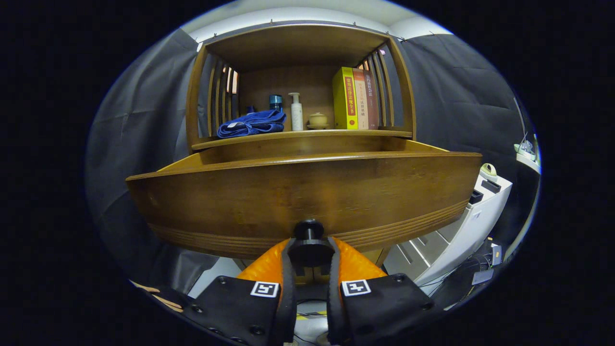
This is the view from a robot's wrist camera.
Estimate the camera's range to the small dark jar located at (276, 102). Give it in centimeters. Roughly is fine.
55 centimeters
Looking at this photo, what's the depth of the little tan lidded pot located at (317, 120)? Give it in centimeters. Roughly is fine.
57 centimeters
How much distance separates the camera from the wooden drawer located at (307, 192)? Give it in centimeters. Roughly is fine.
13 centimeters
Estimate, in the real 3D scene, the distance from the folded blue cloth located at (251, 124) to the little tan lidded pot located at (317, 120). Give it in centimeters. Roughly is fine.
28 centimeters
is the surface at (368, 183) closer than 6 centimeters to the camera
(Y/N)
N
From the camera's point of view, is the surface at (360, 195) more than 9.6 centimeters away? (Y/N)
Y
